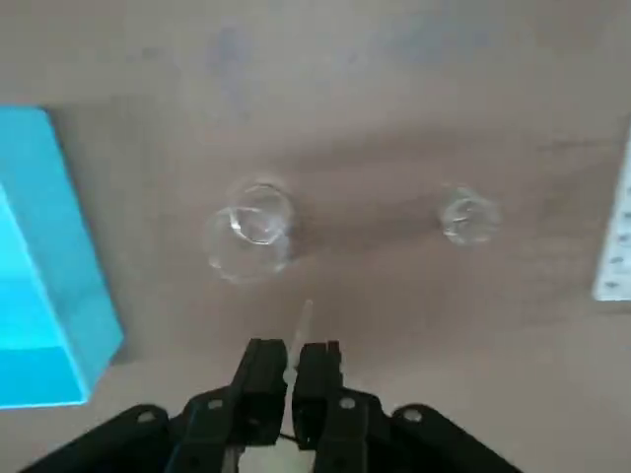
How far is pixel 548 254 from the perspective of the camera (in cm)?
45.1

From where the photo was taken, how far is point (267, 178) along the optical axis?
42.7 cm

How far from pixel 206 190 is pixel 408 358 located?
0.34 m

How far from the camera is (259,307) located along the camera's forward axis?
1.603 ft

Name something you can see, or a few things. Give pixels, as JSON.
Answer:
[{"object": "glass rod", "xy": [303, 323]}]

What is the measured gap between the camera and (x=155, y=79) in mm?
391

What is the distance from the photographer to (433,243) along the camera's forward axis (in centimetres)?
45.0

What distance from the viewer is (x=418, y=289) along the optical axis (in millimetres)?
472

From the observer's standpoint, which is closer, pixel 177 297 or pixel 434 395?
pixel 177 297

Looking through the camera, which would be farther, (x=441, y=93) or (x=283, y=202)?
(x=283, y=202)

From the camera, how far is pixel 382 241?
45.1 cm

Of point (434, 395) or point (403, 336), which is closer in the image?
point (403, 336)

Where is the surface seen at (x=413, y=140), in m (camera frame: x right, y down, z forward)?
(0.102, -0.107, 0.407)

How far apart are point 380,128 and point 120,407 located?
0.54 meters

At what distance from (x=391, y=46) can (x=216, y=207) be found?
0.25 meters

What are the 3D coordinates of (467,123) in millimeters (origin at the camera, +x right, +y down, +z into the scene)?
(157, -123, 399)

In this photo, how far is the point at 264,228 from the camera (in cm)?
44.5

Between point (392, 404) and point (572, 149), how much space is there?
0.40 m
